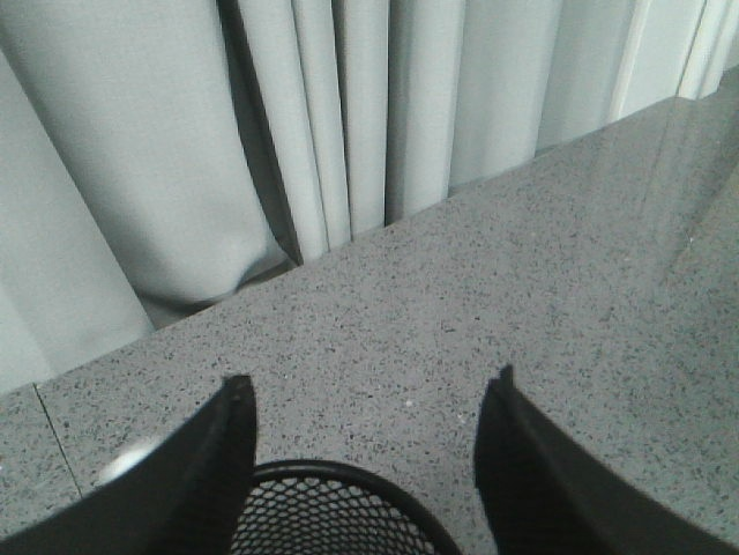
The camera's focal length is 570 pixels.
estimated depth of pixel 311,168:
364 mm
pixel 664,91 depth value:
609 mm
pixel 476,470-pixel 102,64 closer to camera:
Pixel 476,470
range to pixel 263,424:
282 mm
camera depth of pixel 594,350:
318 mm
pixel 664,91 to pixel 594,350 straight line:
413 mm
